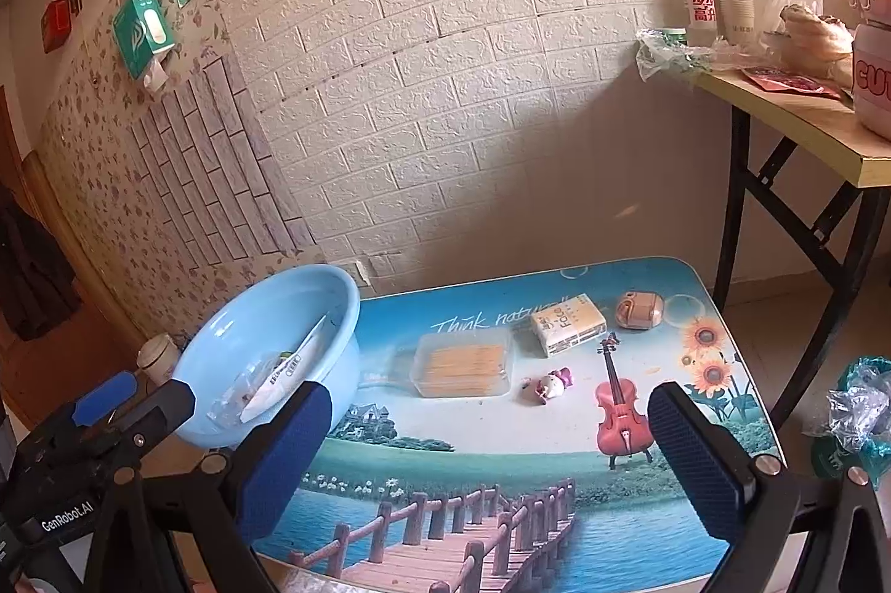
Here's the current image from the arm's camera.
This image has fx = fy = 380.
**Is the small tissue pack more than 3 centimetres in width?**
yes

**camera to the little table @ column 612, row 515 distance pls
Roughly is fine.**
About 21 centimetres from the camera.

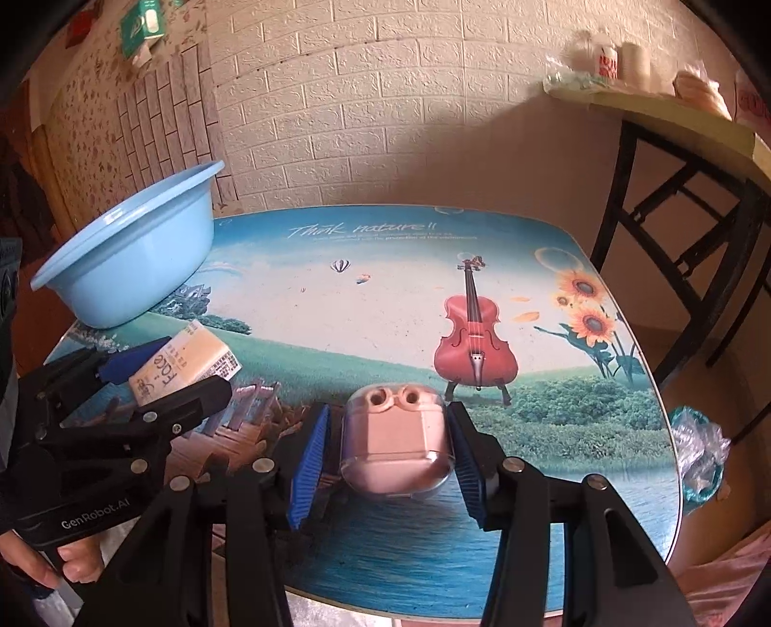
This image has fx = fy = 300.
**camera to the pink case distance pls
Roughly is fine.**
About 9 centimetres from the camera.

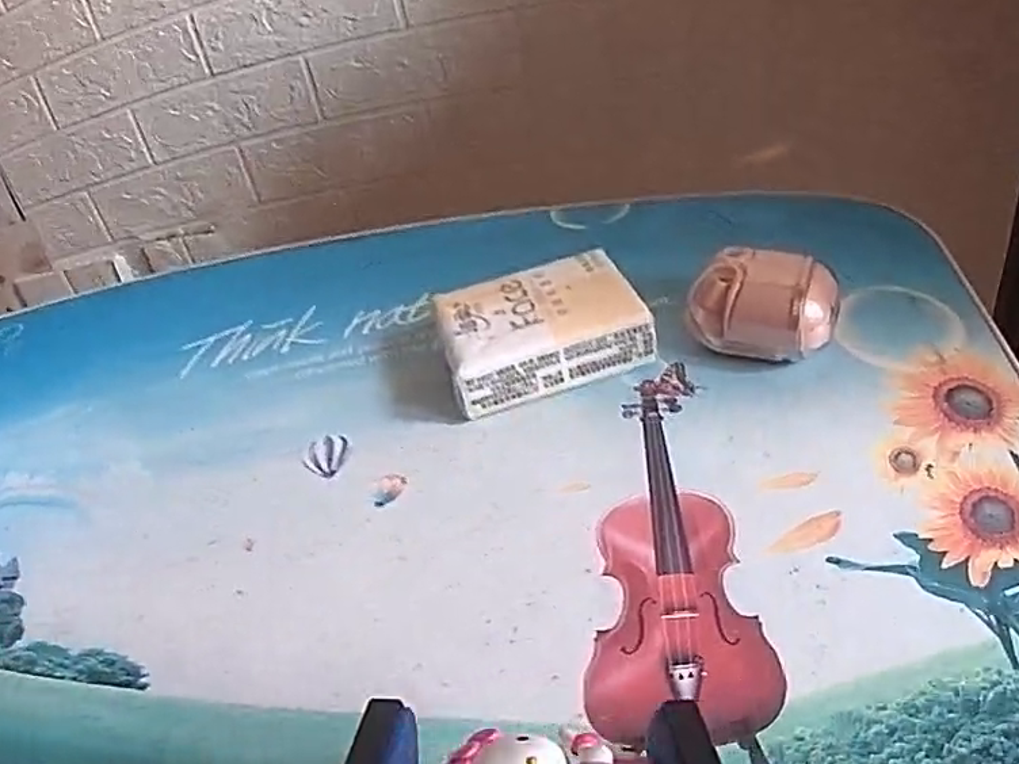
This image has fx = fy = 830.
**camera to the cream tissue pack distance pls
Roughly is fine.**
About 25 centimetres from the camera.

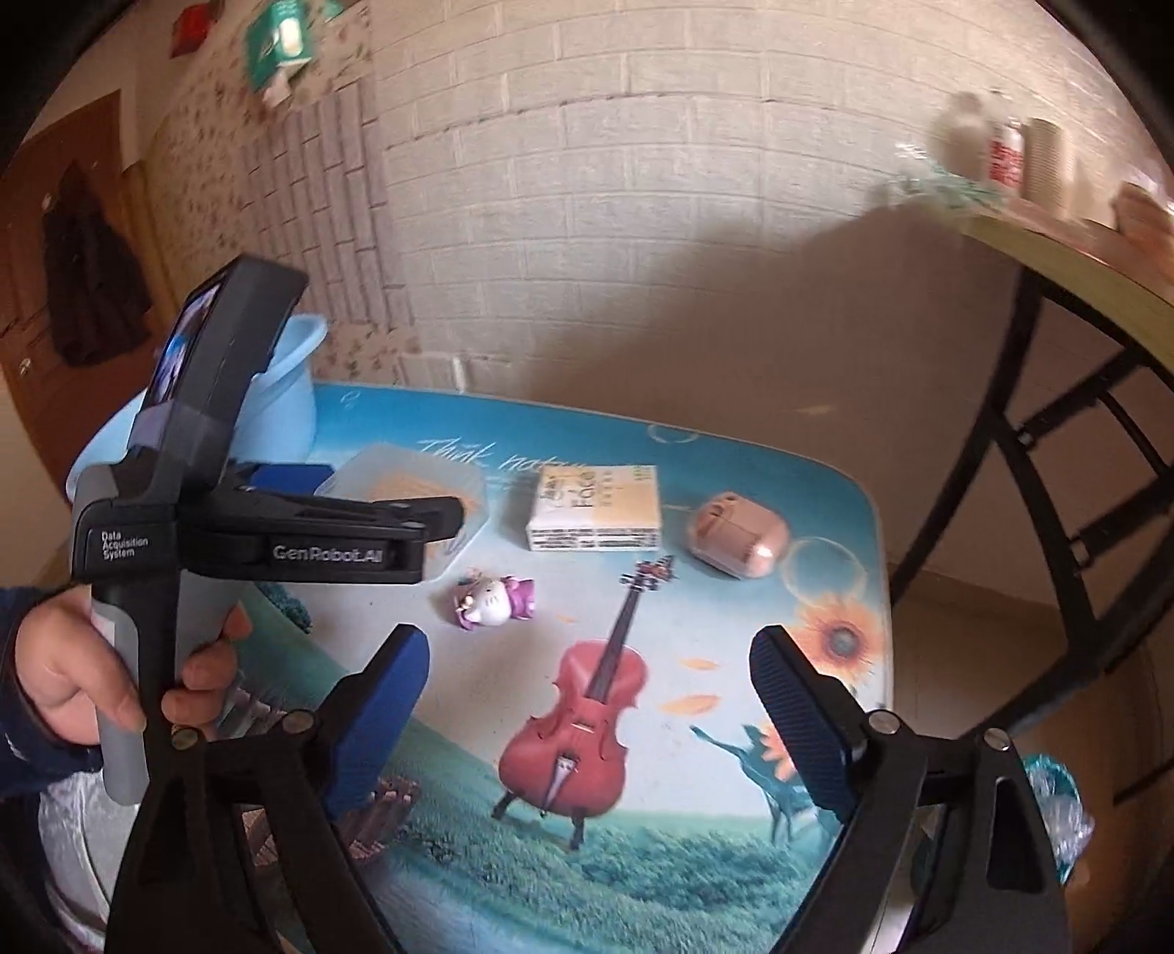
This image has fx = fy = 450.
**camera to the small pink-and-white toy distance pls
Roughly is fine.**
About 18 centimetres from the camera.

